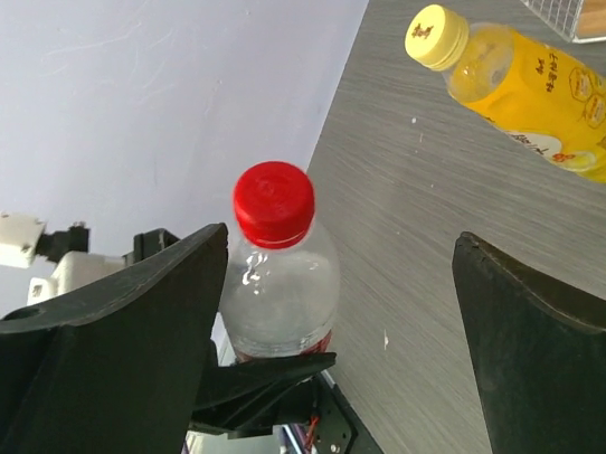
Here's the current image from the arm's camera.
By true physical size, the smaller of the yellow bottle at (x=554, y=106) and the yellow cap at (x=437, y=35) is the yellow cap.
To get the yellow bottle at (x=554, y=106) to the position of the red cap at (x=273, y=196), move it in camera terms 149 millimeters left, 50 millimeters down and 86 millimeters back.
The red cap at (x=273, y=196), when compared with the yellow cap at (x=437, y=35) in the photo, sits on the left.
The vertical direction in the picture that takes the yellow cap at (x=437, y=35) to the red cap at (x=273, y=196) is down.
